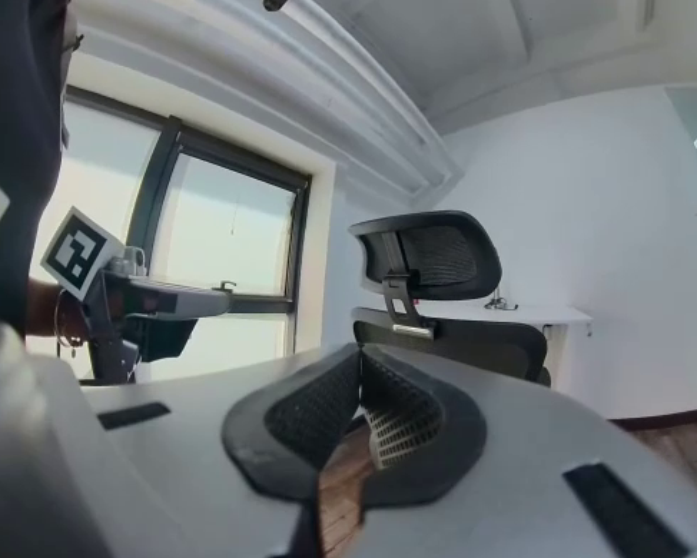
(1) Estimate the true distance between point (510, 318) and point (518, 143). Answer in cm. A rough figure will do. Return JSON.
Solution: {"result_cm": 138}
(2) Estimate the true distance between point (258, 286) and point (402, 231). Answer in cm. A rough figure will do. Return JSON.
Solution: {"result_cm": 110}
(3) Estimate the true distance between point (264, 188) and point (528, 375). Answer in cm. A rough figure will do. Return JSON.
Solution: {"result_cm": 149}
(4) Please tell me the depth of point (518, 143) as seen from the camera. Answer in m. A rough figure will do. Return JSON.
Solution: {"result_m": 1.21}
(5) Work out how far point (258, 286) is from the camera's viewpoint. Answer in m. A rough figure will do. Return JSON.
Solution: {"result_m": 1.27}
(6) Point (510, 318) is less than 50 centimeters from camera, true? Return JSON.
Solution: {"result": false}
